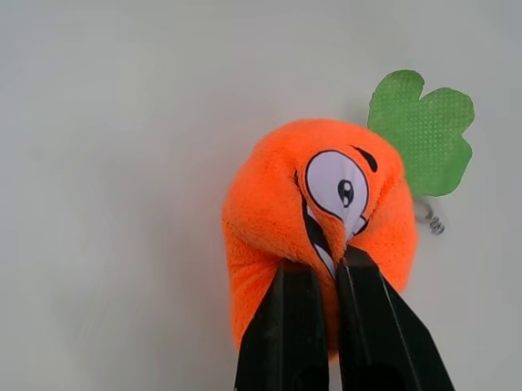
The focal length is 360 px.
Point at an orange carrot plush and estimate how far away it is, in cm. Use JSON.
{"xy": [321, 186], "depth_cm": 9.1}
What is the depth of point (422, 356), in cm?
6.3
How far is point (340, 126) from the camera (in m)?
0.108
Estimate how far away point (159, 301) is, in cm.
12.3
